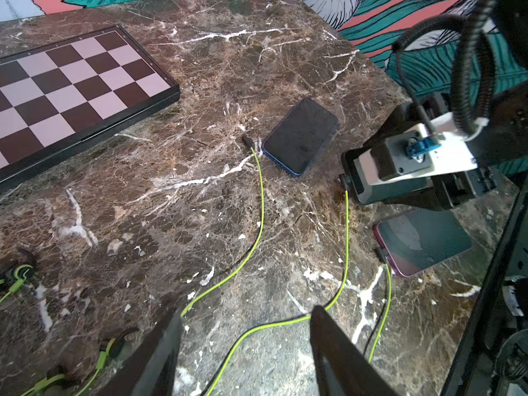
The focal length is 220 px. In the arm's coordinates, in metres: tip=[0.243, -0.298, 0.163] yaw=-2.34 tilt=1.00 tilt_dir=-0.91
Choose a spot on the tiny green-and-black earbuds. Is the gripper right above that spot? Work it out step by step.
Tiny green-and-black earbuds: pixel (17, 273)
Spot straight below the gripper: (211, 322)
Error right in the picture ≈ -0.173 m
Error up in the picture ≈ 0.034 m
Picture right, in the arm's axes = (cos(yaw), sin(yaw)) = (cos(-2.34), sin(-2.34)) = (-0.696, -0.718)
Picture up, in the arm's axes = (-sin(yaw), cos(yaw)) = (0.718, -0.696)
Move = error right · picture right + error up · picture up = -0.173 · (-0.696, -0.718) + 0.034 · (0.718, -0.696) = (0.145, 0.101) m
Target = tip + move = (0.243, -0.298) + (0.145, 0.101) = (0.388, -0.197) m
Distance to move = √(0.145² + 0.101²) = 0.177 m
Lined up (within 0.02 m)? 0.177 ≥ 0.02, so no
